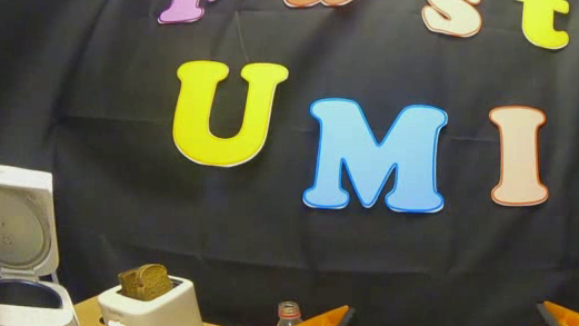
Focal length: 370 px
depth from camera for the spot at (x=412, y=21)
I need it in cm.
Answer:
Roughly 90 centimetres from the viewpoint.
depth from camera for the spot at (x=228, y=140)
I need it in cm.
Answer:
Roughly 95 centimetres from the viewpoint.
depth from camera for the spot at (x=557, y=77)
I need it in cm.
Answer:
Roughly 78 centimetres from the viewpoint.
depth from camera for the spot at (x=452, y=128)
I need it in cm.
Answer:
Roughly 84 centimetres from the viewpoint.
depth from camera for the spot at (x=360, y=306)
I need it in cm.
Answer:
Roughly 83 centimetres from the viewpoint.
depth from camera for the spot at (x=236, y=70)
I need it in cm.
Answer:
Roughly 99 centimetres from the viewpoint.
